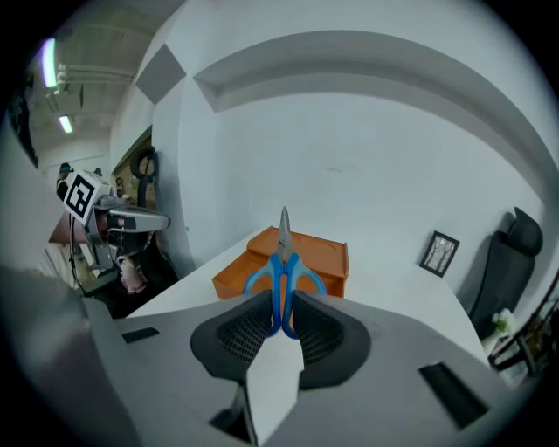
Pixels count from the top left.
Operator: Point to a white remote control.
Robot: no white remote control visible
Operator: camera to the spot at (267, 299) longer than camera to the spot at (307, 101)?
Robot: no
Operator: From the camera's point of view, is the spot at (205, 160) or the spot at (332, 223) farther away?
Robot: spot at (205, 160)
